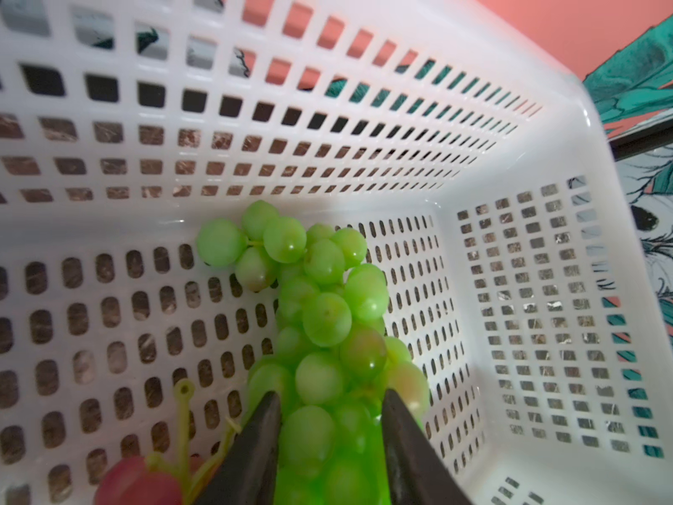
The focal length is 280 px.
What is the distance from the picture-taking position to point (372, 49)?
86mm

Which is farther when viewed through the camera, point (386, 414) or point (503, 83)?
point (503, 83)

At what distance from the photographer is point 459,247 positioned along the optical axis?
0.756 feet

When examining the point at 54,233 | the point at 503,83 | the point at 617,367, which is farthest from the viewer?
the point at 617,367

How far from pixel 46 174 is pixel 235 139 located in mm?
56

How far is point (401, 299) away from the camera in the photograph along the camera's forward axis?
0.642ft

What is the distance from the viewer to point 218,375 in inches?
4.91

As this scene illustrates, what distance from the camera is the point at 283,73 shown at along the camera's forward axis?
88mm

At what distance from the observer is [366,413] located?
0.095m

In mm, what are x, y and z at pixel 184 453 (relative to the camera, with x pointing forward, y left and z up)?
(112, 60, -74)

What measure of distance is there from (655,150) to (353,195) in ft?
1.868

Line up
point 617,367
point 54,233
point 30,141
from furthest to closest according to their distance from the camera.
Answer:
point 617,367, point 54,233, point 30,141

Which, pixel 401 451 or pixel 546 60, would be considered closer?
pixel 401 451

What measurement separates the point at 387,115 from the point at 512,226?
143mm

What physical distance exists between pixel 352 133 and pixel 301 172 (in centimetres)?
2.8

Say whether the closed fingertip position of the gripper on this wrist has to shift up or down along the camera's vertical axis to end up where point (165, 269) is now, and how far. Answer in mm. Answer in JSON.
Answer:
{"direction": "up", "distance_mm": 41}

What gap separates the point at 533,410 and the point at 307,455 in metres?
0.202

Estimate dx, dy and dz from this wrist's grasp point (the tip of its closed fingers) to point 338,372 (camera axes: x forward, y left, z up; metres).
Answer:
(0.004, -0.003, 0.009)

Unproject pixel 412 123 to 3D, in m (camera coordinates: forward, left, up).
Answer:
(0.129, -0.034, 0.055)

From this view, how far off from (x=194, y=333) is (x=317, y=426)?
6.8cm

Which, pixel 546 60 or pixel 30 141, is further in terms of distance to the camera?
pixel 546 60

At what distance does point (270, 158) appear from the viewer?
0.373 ft

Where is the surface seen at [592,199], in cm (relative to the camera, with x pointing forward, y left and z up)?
(17.7, -15.6, 3.1)

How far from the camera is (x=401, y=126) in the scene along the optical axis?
0.421 feet

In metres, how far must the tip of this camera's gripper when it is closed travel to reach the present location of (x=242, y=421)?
0.047

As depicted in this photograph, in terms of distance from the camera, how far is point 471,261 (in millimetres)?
227

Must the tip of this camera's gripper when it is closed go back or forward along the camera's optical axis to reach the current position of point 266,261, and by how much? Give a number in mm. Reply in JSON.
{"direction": "forward", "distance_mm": 26}
